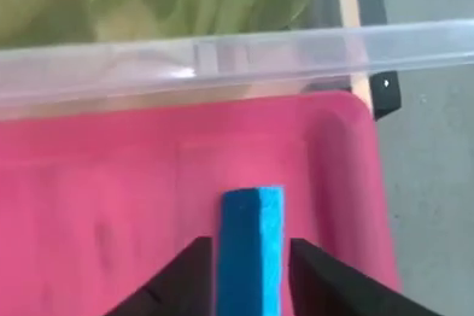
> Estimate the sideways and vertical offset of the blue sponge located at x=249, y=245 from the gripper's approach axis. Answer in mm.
Right 8 millimetres / down 45 millimetres.
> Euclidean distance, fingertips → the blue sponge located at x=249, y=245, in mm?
95 millimetres.
